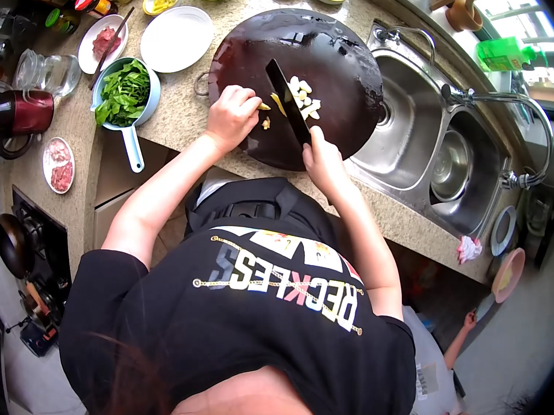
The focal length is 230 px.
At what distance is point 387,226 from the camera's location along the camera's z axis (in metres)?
0.573

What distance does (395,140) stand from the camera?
66.3 centimetres

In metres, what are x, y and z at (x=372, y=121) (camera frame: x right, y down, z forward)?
(0.212, -0.184, 0.438)

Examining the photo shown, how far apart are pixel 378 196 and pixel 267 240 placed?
42.0 centimetres

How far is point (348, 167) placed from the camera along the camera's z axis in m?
0.547

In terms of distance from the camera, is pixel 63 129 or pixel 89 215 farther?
pixel 89 215

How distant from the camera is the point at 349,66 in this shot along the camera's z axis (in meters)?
0.397

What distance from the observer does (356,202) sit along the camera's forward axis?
0.353 meters

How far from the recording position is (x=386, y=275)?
337mm

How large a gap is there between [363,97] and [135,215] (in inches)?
19.38

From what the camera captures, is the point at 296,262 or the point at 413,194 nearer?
the point at 296,262

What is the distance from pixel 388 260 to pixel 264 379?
28.6cm

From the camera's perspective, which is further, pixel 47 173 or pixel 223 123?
pixel 47 173

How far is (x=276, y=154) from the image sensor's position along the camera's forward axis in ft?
1.453

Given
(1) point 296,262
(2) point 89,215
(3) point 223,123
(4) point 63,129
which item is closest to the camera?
(1) point 296,262

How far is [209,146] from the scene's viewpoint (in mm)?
364

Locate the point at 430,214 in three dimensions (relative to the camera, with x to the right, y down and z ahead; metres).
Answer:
(0.493, 0.026, 0.604)

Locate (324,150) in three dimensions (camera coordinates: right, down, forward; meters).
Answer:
(0.079, -0.093, 0.360)

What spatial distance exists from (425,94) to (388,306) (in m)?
0.694

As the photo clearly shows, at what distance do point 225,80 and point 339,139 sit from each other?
264 millimetres

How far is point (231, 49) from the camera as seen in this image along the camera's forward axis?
377 millimetres

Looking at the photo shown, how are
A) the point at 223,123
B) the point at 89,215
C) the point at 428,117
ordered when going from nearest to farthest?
1. the point at 223,123
2. the point at 89,215
3. the point at 428,117

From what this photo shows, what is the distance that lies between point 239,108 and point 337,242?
0.291m
